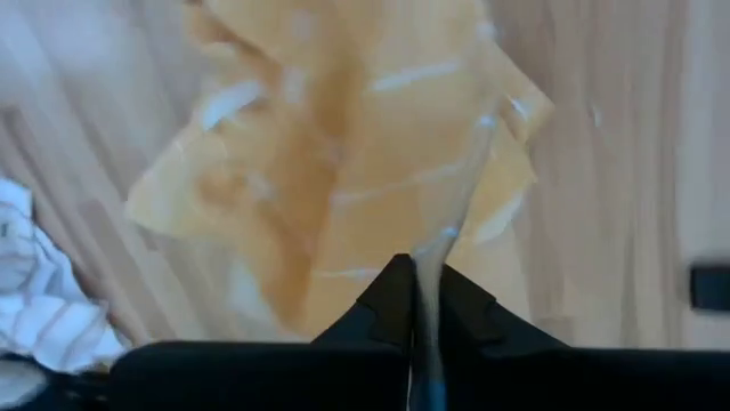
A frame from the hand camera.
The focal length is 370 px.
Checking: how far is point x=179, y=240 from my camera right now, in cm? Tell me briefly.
I'd say 32.5cm.
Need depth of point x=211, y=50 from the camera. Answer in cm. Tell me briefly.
23.3cm or so.
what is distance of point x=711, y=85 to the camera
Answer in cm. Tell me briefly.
Approximately 15.7cm.
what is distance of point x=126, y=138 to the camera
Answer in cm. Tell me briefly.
30.1cm, roughly.
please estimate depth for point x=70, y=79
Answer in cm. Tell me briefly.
Its depth is about 29.7cm.
